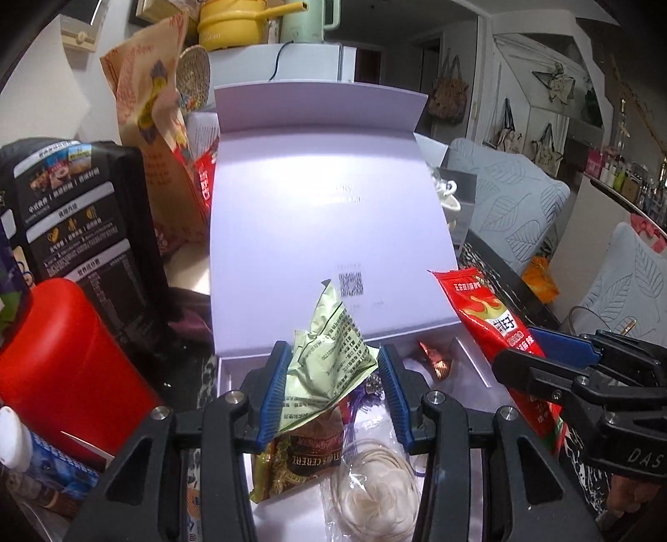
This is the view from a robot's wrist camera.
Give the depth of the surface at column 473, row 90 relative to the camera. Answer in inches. 47.6 in.
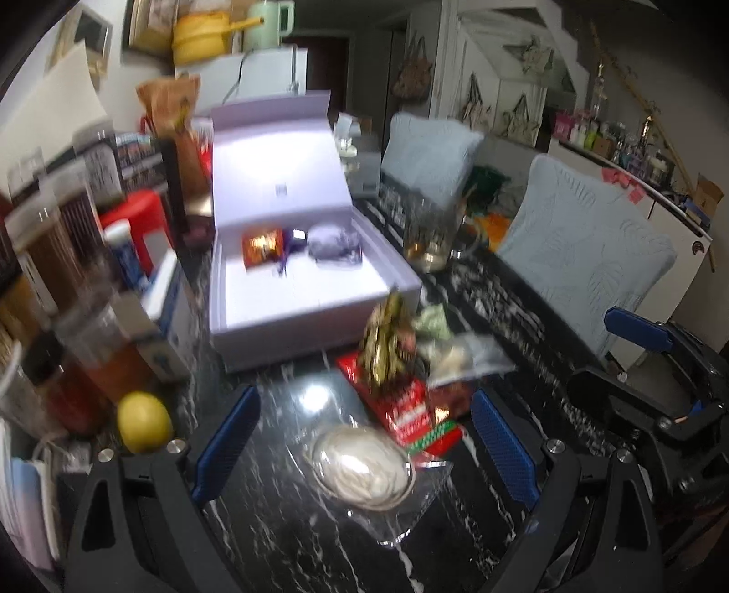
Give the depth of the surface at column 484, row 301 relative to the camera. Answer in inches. 14.6 in.
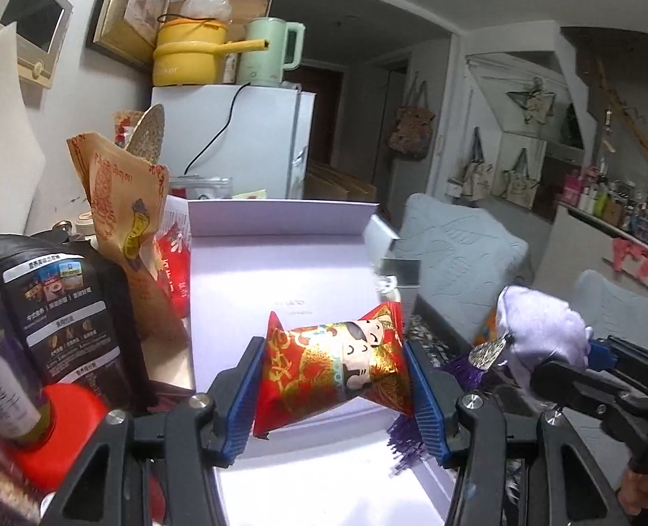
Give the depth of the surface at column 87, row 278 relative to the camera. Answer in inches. 7.5 in.
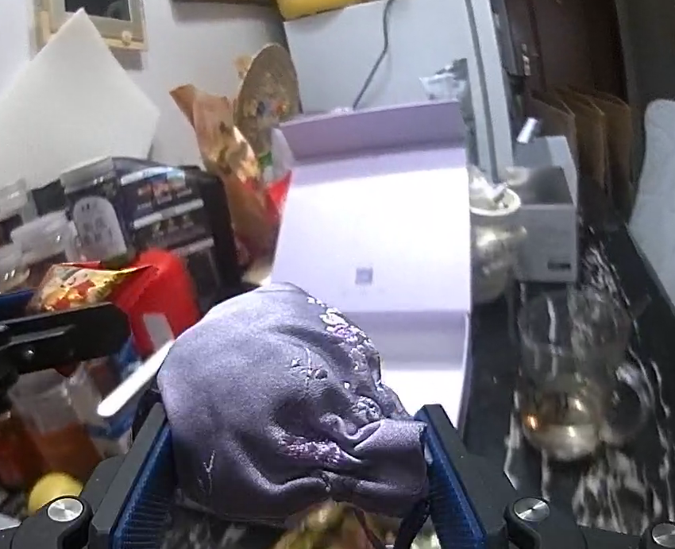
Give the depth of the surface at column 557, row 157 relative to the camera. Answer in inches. 27.8 in.
